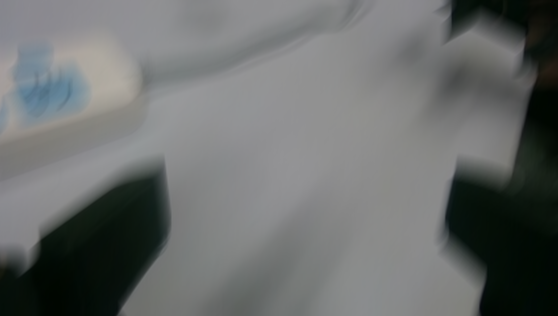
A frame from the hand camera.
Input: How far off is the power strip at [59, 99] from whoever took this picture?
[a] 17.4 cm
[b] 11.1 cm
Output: [a] 17.4 cm
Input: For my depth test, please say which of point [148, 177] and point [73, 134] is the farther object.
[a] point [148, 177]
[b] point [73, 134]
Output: [b] point [73, 134]
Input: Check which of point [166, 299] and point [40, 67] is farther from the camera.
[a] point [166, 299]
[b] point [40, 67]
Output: [b] point [40, 67]
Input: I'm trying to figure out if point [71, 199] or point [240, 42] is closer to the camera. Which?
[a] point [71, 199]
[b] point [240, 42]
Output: [a] point [71, 199]
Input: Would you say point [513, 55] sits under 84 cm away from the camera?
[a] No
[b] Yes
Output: [b] Yes
